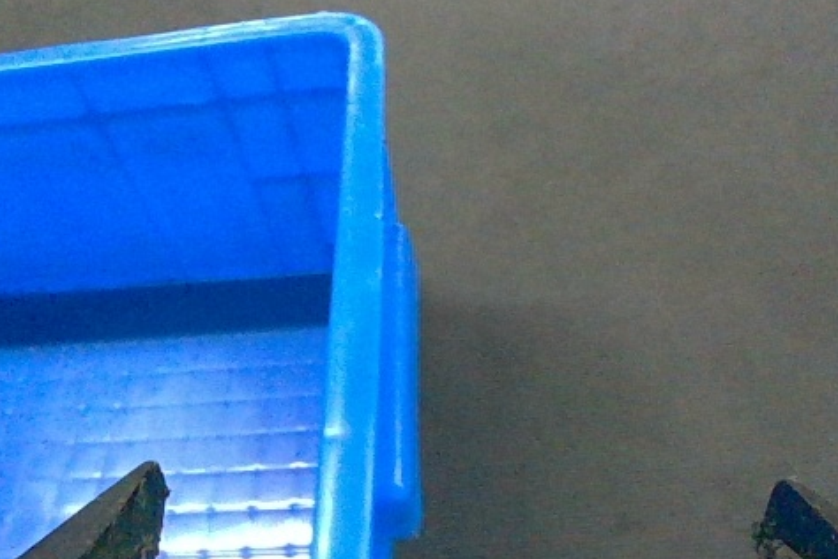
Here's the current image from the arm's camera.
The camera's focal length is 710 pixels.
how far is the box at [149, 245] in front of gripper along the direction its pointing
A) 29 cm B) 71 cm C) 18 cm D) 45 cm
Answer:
A
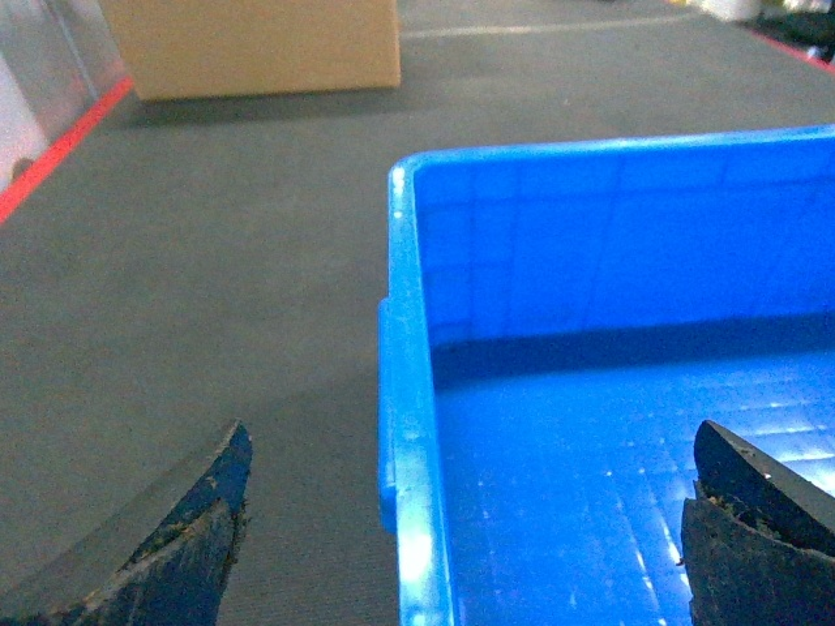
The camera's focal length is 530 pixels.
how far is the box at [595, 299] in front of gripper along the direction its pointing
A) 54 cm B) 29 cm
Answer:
B
